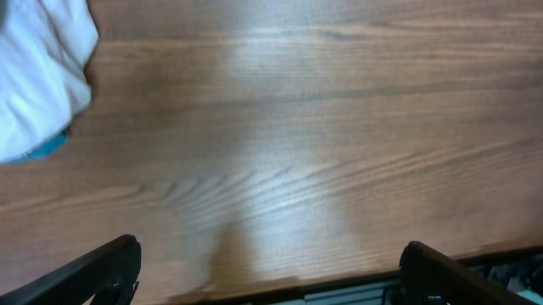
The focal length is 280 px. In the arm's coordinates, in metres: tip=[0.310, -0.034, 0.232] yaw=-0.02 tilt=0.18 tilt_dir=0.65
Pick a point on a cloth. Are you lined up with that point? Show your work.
Cloth: pixel (47, 29)
Going straight down, the gripper lands at: (242, 113)
Error right in the image ≈ -0.161 m
Error up in the image ≈ 0.083 m
Image right, in the arm's axes = (cos(yaw), sin(yaw)) = (cos(-0.02), sin(-0.02)) = (1.000, -0.020)
Image up, in the arm's axes = (-sin(yaw), cos(yaw)) = (0.020, 1.000)
Move = error right × image right + error up × image up = -0.161 × (1.000, -0.020) + 0.083 × (0.020, 1.000) = (-0.159, 0.086) m
Goal = tip + move = (0.310, -0.034) + (-0.159, 0.086) = (0.151, 0.052) m
Distance to move = √((-0.159)² + 0.086²) = 0.181 m
Lined up (within 0.02 m)? 0.181 ≥ 0.02, so no
